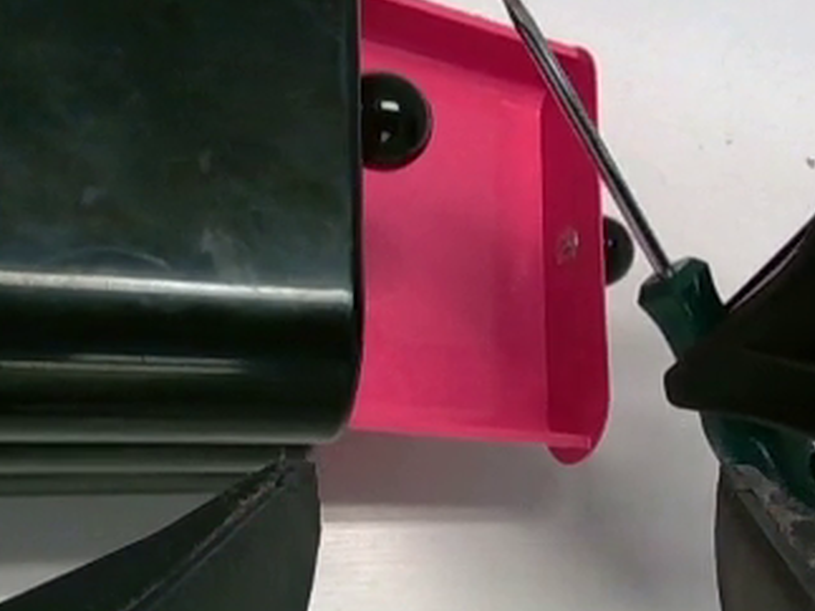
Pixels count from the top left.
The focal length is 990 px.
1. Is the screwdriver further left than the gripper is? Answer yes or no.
No.
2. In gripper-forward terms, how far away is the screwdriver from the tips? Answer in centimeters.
13.1cm.
